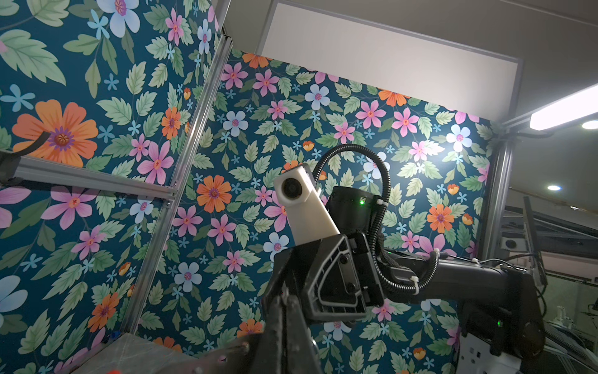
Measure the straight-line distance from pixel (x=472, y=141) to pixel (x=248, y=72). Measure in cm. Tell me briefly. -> It comes to 81.6 cm.
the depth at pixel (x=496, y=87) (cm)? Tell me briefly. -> About 76.0 cm from the camera.
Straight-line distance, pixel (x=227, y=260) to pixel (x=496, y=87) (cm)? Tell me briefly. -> The distance is about 111.3 cm.
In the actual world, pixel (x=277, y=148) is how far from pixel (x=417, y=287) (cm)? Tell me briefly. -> 55.8 cm
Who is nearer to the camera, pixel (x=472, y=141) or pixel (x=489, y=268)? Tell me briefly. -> Pixel (x=489, y=268) is closer to the camera.
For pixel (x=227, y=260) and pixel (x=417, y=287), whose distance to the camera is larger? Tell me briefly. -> Pixel (x=227, y=260) is further.
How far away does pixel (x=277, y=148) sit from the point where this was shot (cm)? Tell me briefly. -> The depth is 71.9 cm.
